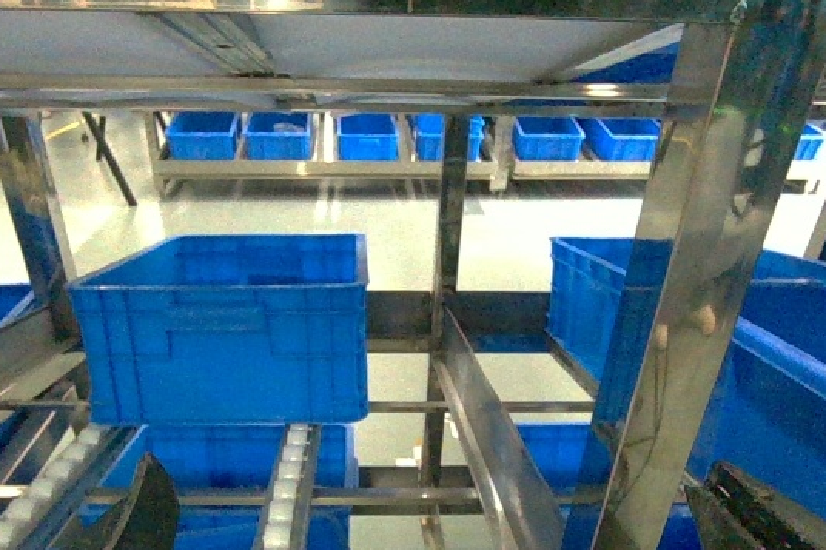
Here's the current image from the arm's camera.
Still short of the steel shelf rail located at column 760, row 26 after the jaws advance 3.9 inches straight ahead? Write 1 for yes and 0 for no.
1
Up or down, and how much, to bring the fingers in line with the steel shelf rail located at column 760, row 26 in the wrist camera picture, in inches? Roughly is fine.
2 up
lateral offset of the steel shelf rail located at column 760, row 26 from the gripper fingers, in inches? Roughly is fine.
5 to the right
